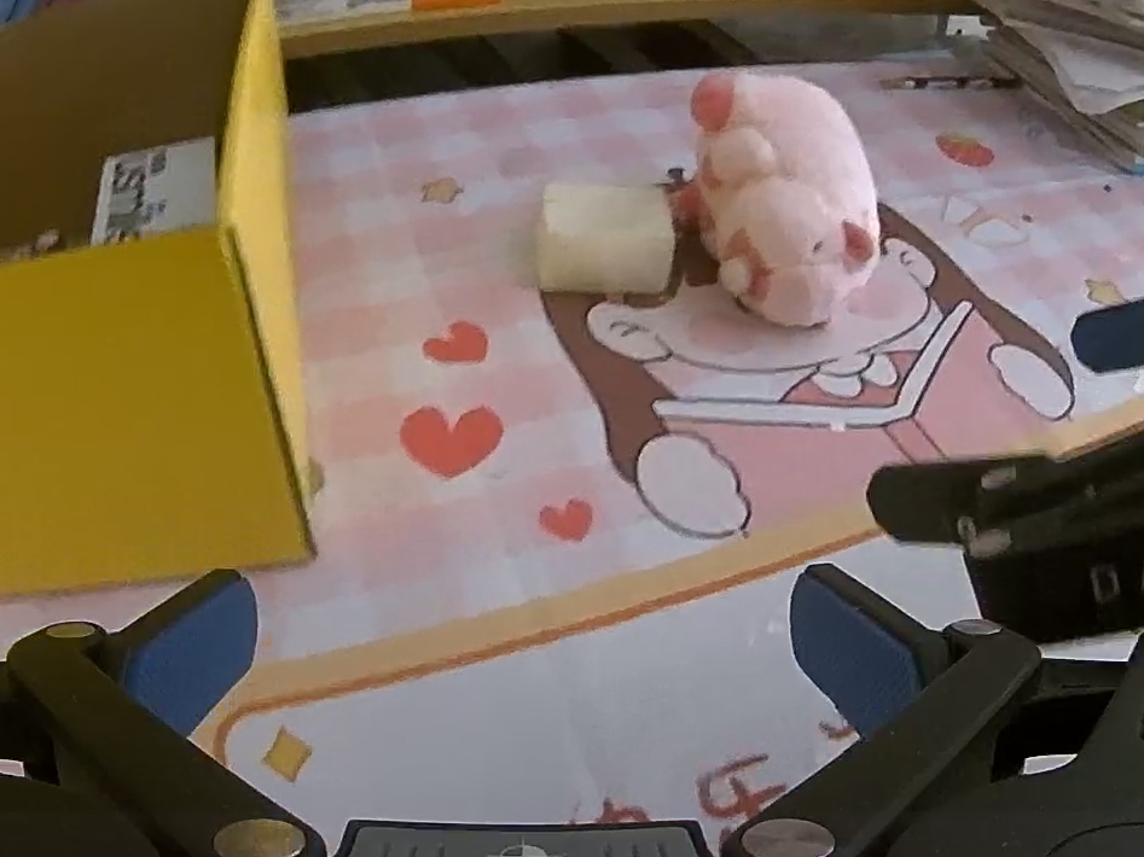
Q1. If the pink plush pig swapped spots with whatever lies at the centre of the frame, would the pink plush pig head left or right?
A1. left

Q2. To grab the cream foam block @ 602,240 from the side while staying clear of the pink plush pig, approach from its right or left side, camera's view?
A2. left

